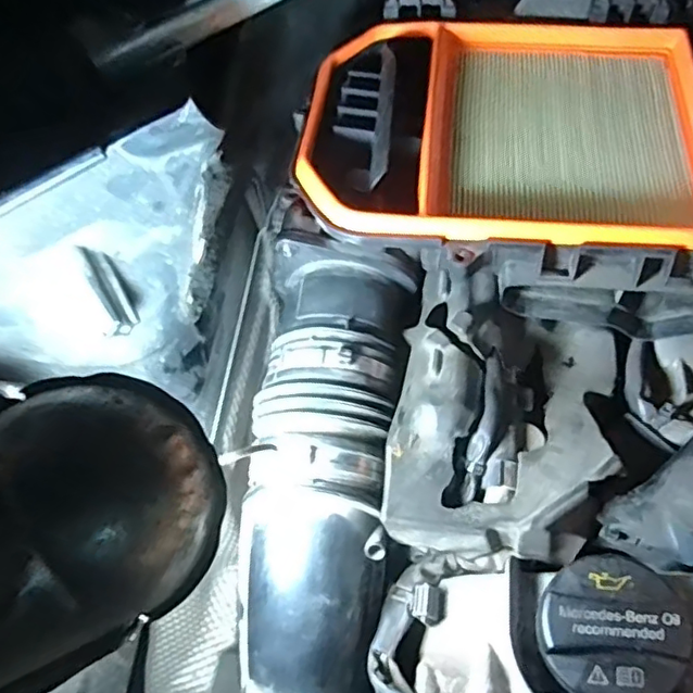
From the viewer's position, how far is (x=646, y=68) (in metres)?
0.411

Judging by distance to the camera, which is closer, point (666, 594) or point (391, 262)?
point (666, 594)

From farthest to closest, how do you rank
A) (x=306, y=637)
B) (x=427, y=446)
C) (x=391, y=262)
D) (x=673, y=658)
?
(x=391, y=262) → (x=427, y=446) → (x=306, y=637) → (x=673, y=658)

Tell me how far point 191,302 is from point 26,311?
0.076 metres

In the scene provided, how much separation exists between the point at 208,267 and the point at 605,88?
10.57 inches

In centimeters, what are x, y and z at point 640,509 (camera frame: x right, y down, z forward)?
(13.8, 7.7, 29.2)

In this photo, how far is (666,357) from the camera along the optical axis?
37.3 cm

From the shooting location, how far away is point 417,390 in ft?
1.082

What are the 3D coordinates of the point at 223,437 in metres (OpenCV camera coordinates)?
(-0.078, 0.059, 0.414)

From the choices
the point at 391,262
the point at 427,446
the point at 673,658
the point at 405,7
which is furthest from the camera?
the point at 405,7

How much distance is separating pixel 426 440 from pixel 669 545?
123 millimetres

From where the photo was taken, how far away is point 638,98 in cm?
39.5

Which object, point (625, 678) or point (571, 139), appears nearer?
point (625, 678)

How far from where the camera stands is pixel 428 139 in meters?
0.377

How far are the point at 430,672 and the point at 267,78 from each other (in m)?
0.353

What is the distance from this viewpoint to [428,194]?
34.8 cm

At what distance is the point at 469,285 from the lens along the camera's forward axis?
364 mm

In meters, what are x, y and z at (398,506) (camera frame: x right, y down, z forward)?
(0.025, 0.078, 0.308)

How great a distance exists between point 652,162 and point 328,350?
0.691 feet

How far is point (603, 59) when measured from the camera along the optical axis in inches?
16.54

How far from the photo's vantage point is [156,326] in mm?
336

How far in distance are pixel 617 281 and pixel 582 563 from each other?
0.151m

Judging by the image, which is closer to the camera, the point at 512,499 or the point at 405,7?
the point at 512,499
